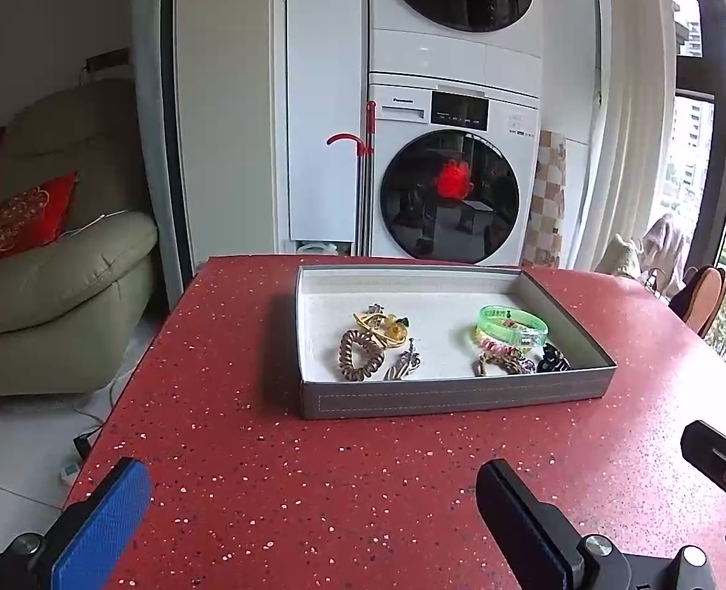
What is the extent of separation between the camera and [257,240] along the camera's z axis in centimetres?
105.1

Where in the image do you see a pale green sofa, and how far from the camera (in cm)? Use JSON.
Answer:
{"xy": [42, 302], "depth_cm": 68.9}

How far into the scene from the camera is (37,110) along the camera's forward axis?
1.042m

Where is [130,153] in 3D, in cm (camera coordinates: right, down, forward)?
(-76.1, -50.9, 110.3)

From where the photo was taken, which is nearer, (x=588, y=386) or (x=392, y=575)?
(x=392, y=575)

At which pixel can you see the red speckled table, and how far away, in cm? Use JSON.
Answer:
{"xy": [309, 550], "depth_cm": 18.4}

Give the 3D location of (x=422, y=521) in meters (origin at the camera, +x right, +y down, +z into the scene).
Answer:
(0.039, 0.133, 0.206)

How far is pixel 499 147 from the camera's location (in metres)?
1.212

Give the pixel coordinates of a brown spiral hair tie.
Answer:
(360,356)

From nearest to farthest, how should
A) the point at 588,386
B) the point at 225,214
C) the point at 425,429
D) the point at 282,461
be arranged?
the point at 282,461
the point at 425,429
the point at 588,386
the point at 225,214

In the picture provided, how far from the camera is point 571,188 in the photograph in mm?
1425

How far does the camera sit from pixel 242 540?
18.5 cm

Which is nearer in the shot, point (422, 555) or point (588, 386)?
point (422, 555)

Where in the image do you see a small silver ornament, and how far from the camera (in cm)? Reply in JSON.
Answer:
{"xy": [404, 362], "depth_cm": 33.4}

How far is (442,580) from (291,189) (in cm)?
126.7

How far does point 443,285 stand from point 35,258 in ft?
3.111

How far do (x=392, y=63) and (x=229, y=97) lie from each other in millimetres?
529

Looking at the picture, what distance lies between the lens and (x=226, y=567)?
0.550 ft

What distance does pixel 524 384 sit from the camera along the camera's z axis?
0.955 feet

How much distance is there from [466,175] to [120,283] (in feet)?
3.566

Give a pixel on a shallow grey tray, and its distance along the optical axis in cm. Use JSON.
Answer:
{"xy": [455, 400], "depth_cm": 28.7}

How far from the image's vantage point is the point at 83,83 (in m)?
1.379
